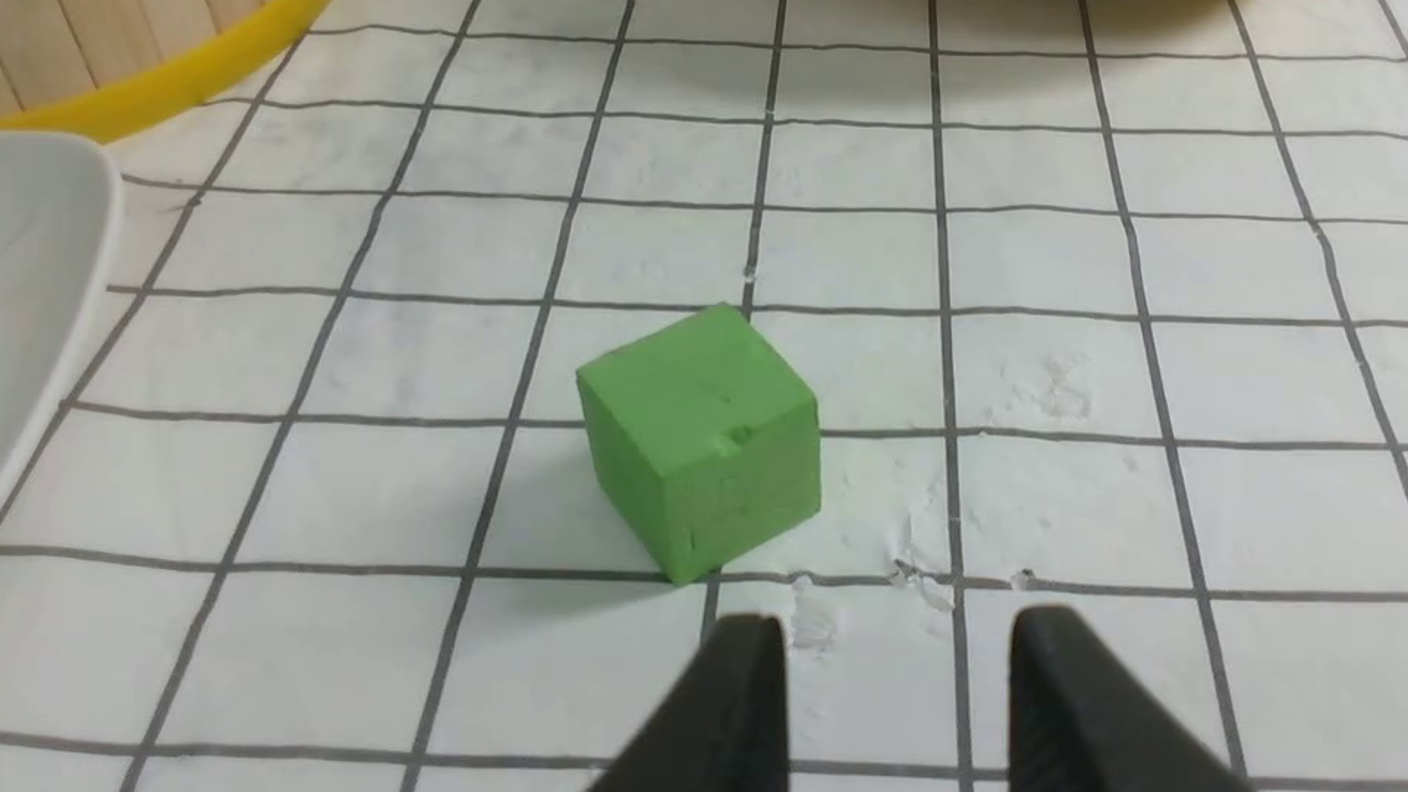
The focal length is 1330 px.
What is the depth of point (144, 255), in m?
0.318
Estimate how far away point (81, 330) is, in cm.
27.0
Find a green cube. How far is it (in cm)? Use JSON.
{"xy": [701, 442], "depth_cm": 22.8}
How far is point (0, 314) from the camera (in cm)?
28.8
